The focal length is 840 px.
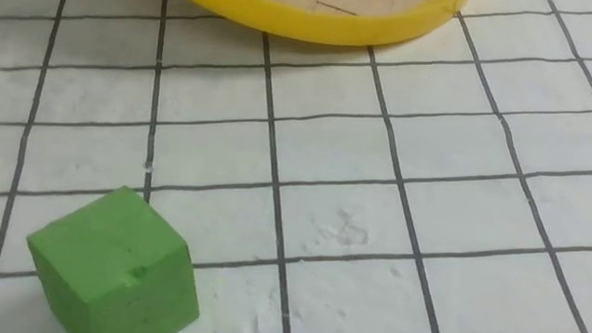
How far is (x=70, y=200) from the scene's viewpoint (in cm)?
31.5

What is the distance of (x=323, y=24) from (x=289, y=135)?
58 millimetres

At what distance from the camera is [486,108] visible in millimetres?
358

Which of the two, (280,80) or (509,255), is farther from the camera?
(280,80)

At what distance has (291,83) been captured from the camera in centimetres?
37.0

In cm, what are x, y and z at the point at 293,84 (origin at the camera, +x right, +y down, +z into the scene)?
(-0.1, -3.6, 37.0)

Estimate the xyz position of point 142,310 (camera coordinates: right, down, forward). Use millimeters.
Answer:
(-45, 43, 251)

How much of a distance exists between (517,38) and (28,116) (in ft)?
0.726

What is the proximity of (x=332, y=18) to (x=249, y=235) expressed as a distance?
0.118 m

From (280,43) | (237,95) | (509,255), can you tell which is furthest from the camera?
(280,43)

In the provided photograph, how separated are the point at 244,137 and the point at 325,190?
45 millimetres

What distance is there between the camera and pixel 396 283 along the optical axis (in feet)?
0.933

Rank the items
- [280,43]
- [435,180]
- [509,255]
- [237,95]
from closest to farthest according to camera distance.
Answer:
[509,255] → [435,180] → [237,95] → [280,43]

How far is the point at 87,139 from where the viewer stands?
0.342m

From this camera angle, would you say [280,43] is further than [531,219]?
Yes

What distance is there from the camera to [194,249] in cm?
29.7

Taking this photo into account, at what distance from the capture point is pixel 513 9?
0.417 m

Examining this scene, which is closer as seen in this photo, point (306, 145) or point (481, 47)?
point (306, 145)

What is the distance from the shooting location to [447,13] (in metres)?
0.396

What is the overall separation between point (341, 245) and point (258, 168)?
2.01 inches

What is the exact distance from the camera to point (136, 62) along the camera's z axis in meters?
0.380

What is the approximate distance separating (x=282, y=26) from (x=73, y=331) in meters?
0.167

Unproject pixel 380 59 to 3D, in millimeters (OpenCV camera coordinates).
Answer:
(38, -49, 384)
